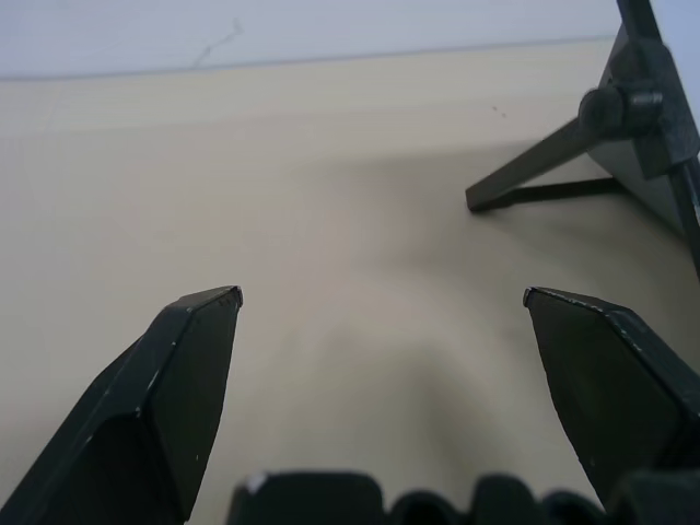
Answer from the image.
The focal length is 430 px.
Check if the spot at pixel (520,175) is closer to camera than the spot at pixel (232,295).
=> no
Which one is less deep in the scene, the spot at pixel (218,312) or the spot at pixel (155,480)?
=> The closer one is the spot at pixel (155,480).
Looking at this photo, what's the depth of the spot at pixel (549,349)?
=> Maybe 9.2 cm.
Please report the distance between the lens and the spot at pixel (434,374).
=> Looks like 13.2 cm.
Could you work out the distance between the spot at pixel (434,374) and the spot at pixel (520,175)?
=> 7.2 cm or so.
What's the range from the camera to the spot at pixel (618,112)?
=> 9.0 cm, roughly.
Measure the spot at pixel (618,112) to the spot at pixel (155,480), straight line.
=> ~11.0 cm
